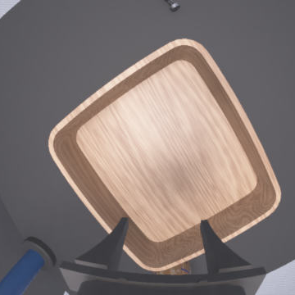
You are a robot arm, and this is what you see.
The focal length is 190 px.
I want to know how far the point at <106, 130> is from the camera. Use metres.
Somewhere near 0.267 m.
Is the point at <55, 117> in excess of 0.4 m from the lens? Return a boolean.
false
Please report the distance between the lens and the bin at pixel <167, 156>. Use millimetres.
263 mm.
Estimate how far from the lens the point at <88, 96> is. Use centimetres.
Maybe 26.4 cm.
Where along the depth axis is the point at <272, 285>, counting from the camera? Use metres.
About 1.347 m.
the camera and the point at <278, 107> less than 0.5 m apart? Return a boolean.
true
